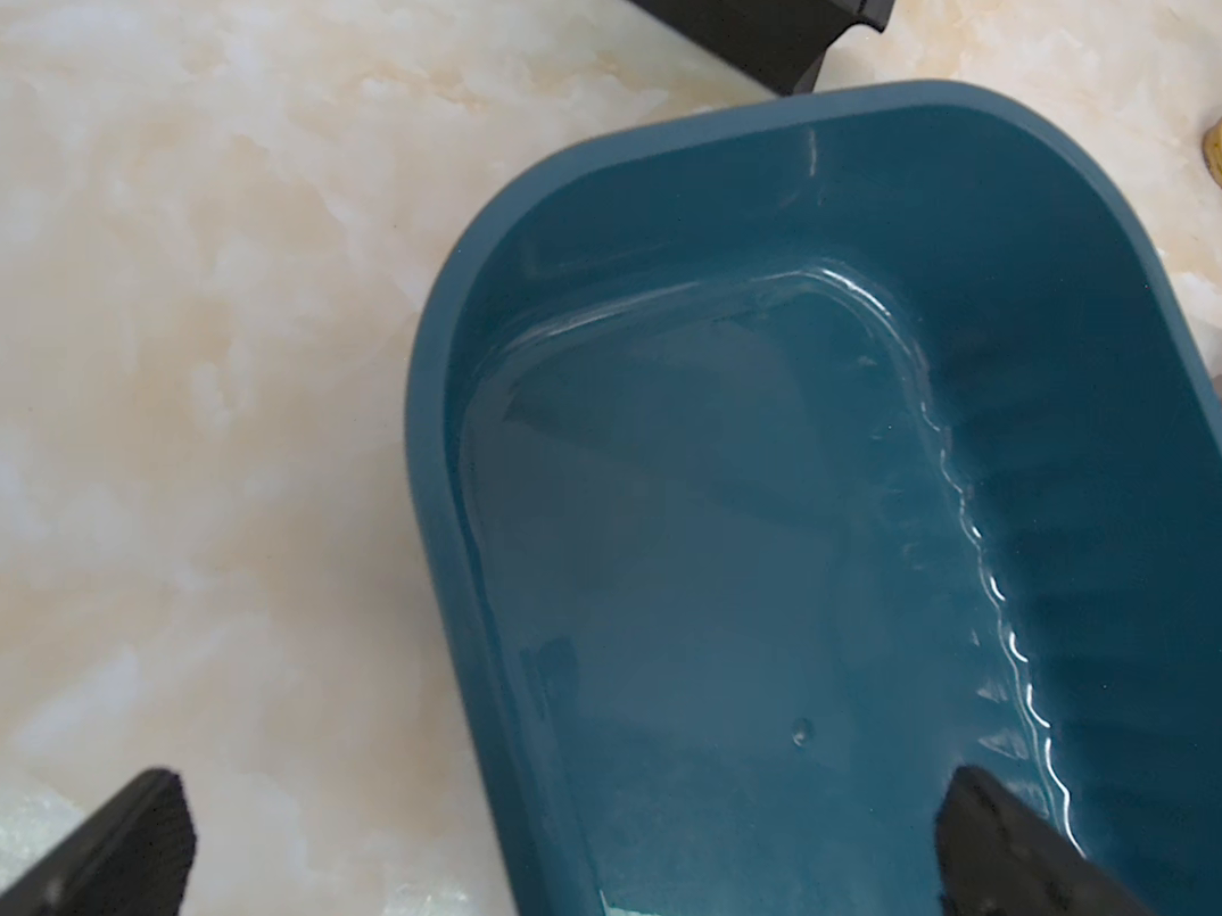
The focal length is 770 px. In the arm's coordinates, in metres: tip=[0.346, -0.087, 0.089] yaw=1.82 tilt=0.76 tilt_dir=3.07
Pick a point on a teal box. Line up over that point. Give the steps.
Teal box: pixel (785, 543)
Spot straight below the gripper: (467, 717)
Gap right in the image ≈ 0.078 m
Gap up in the image ≈ 0.036 m
Image right, in the arm's axes = (cos(yaw), sin(yaw)) = (cos(1.82), sin(1.82)) = (-0.247, 0.969)
Image up, in the arm's axes = (-sin(yaw), cos(yaw)) = (-0.969, -0.247)
Move = gap right × image right + gap up × image up = 0.078 × (-0.247, 0.969) + 0.036 × (-0.969, -0.247) = (-0.054, 0.067) m
Goal = tip + move = (0.346, -0.087) + (-0.054, 0.067) = (0.292, -0.020) m
Distance to move = √((-0.054)² + 0.067²) = 0.086 m
Lined up before moving (within 0.02 m)? 0.086 ≥ 0.02, so no
